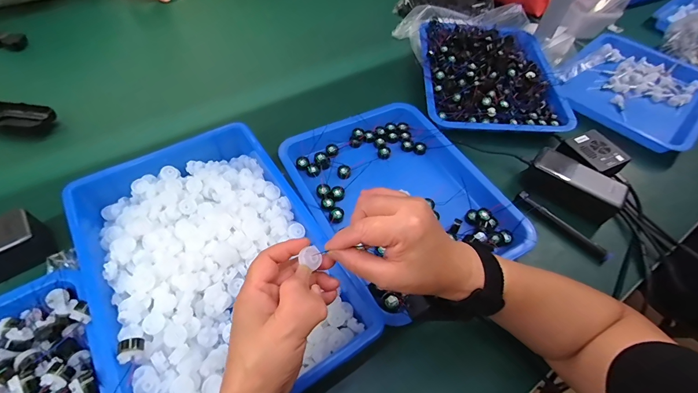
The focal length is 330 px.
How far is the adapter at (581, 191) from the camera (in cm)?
51.6
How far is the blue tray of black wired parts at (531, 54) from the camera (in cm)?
65.7
